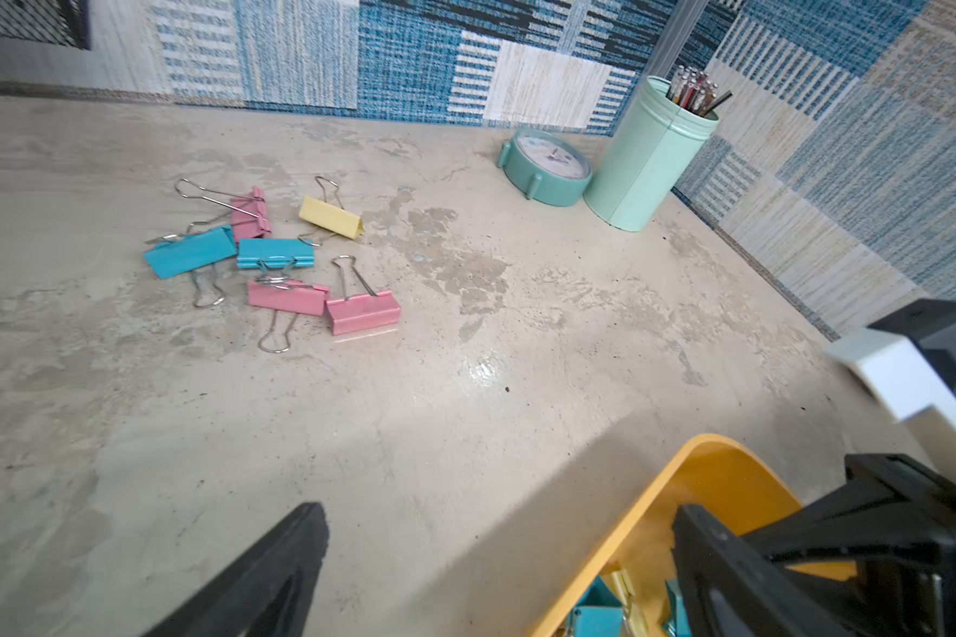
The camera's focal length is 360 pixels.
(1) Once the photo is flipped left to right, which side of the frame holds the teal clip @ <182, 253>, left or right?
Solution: right
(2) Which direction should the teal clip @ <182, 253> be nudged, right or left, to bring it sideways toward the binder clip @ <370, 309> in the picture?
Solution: right
